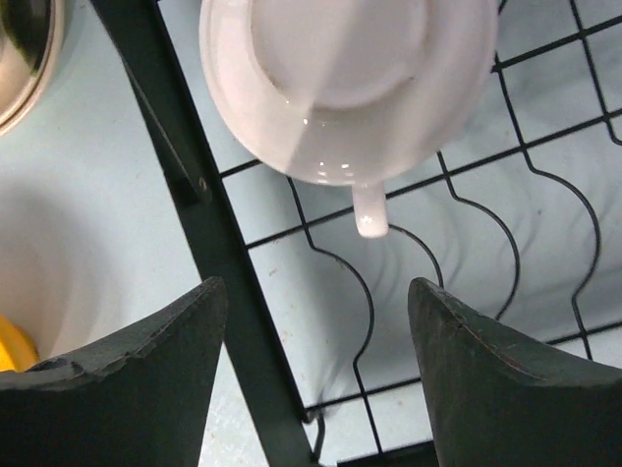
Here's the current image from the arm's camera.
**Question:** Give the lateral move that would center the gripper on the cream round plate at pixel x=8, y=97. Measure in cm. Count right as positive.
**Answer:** -16.4

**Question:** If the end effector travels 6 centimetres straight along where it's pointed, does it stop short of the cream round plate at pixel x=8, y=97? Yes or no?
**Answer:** Yes.

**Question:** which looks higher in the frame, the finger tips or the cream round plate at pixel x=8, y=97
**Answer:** The cream round plate at pixel x=8, y=97.

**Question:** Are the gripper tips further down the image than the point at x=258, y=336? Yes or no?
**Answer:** No.

